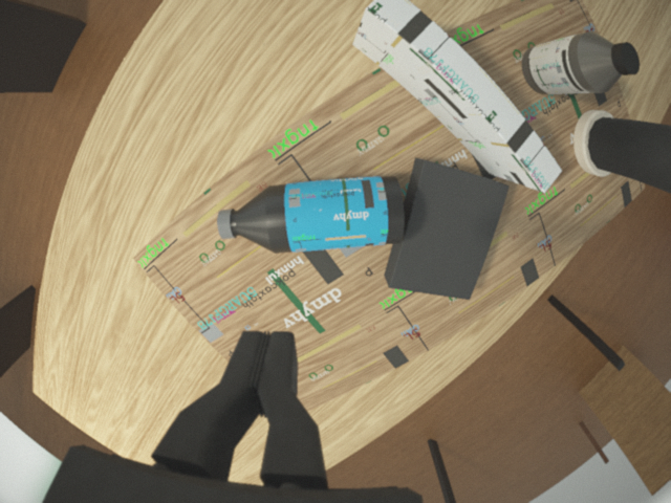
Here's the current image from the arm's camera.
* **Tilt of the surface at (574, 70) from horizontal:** 90 deg
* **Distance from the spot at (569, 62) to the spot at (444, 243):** 23.4 cm
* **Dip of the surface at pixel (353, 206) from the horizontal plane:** 23 deg
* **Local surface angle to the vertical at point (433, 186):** 90 deg
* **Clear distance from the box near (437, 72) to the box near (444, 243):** 0.6 cm
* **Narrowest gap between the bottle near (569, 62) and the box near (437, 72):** 9.0 cm
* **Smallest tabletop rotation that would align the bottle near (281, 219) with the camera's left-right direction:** 4 deg
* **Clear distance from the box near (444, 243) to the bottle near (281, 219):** 0.7 cm
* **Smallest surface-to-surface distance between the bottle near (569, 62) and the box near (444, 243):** 12.6 cm
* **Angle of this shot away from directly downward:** 22 deg
